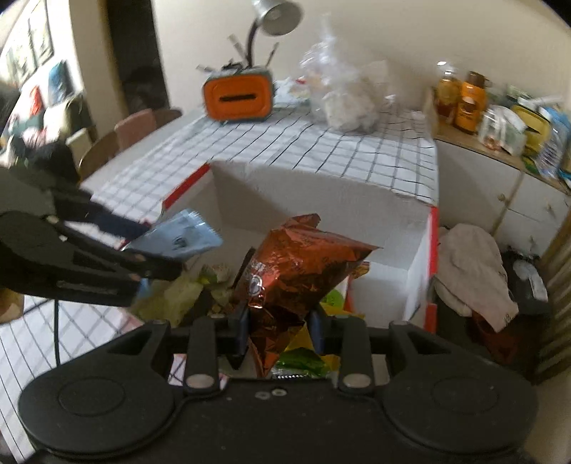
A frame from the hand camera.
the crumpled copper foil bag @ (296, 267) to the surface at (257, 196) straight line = 231 millimetres
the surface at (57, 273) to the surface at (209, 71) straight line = 761 millimetres
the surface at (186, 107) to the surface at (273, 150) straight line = 976 millimetres
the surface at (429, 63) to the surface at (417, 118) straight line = 237 millimetres
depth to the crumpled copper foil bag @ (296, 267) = 117 millimetres
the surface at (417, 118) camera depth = 710 millimetres
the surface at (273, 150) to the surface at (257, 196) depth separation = 226 millimetres
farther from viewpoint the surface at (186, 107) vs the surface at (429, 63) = the surface at (186, 107)
